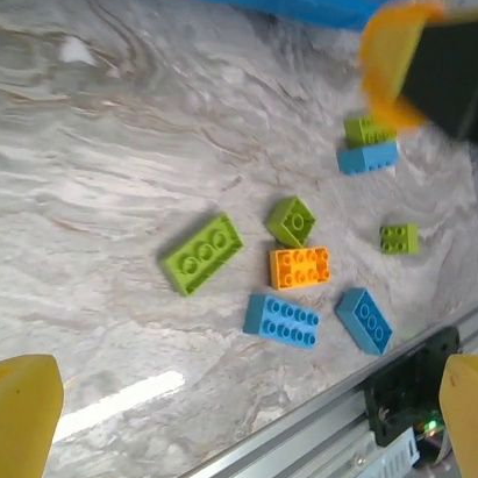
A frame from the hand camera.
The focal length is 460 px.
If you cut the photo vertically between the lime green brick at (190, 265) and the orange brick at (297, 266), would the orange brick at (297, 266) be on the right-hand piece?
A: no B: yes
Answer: B
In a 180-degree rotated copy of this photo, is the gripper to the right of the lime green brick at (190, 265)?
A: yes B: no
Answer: B
